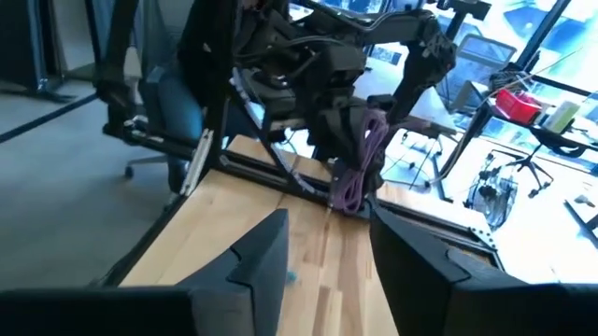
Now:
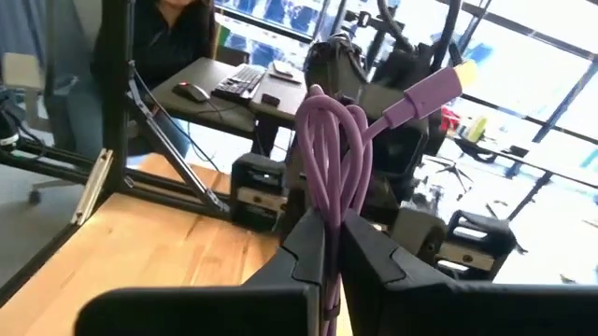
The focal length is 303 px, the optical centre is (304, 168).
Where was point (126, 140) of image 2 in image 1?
[225, 122]
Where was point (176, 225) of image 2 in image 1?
[264, 201]
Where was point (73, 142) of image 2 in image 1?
[164, 125]
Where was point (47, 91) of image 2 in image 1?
[142, 79]
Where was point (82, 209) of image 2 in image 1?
[189, 182]
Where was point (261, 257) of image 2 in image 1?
[340, 234]
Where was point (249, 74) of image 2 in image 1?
hidden
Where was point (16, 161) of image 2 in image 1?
[135, 139]
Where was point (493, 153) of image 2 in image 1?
[581, 146]
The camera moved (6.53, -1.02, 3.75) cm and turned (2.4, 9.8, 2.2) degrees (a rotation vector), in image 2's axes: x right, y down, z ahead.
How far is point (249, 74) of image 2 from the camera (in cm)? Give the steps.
Same point in image 1: hidden, so can't triangulate
Depth by eye: about 138.7 cm
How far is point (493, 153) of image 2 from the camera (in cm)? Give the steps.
Same point in image 1: (581, 146)
Lens distortion: small
With the camera's turn undone = (581, 146) rotated by (-2.4, -9.8, -2.2) degrees = (497, 152)
Parallax in x = 497 - 493 = 4 px, too small to triangulate
Depth by eye: about 234.6 cm
